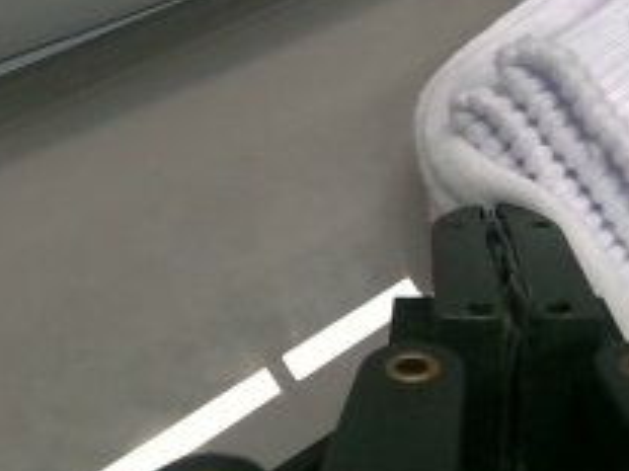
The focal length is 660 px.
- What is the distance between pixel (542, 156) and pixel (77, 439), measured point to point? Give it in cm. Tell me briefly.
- Around 8.8 centimetres, point to point.
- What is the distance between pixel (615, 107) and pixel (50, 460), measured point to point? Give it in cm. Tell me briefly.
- Around 10.7 centimetres, point to point.
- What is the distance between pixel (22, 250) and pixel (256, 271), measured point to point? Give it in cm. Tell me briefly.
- Around 4.2 centimetres, point to point.
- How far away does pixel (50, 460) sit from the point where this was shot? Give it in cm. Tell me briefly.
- It's about 11.3 centimetres away.
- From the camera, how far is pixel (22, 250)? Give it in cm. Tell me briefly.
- That's 13.0 centimetres.
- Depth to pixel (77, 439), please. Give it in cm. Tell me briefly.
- About 11.4 centimetres.
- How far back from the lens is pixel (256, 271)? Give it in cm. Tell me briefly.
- Looks like 12.7 centimetres.
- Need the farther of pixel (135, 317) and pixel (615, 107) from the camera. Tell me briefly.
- Pixel (135, 317), I'd say.
